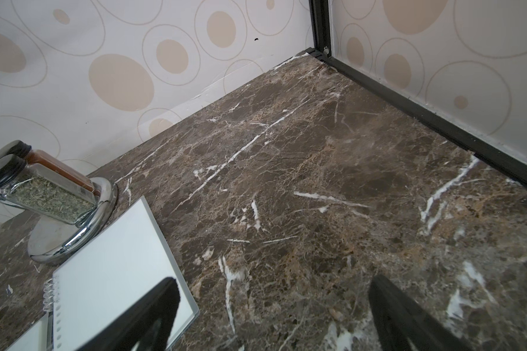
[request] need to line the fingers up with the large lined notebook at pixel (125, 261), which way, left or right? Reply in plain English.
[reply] Relative to my fingers, the large lined notebook at pixel (125, 261) is on my left.
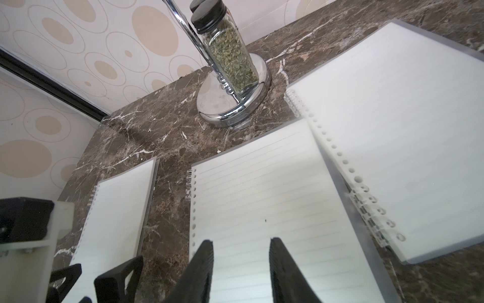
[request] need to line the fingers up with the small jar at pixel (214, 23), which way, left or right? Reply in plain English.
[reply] Relative to my fingers, the small jar at pixel (214, 23) is on my left.
